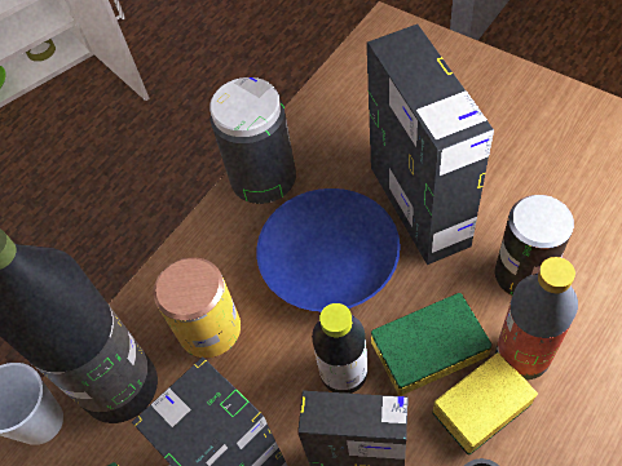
Report the point-to-point distance between the box at pixel [354, 435] and the surface at [484, 129]. (Unit: meters) Tell me briefly.
Answer: About 0.310m.
Compare the depth of the box at pixel [354, 435] and the bowl at pixel [327, 249]; which is closer to the camera? Tell me briefly.
Answer: The box, I think.
How far is the bowl at pixel [327, 249] to the surface at [426, 376] in meters? Answer in a sentence.
Answer: The distance is about 0.208m.
I'm trying to tell which is farther from the camera, the surface at [426, 376] or the surface at [301, 256]. Answer in a sentence.
Answer: The surface at [301, 256] is the more distant one.
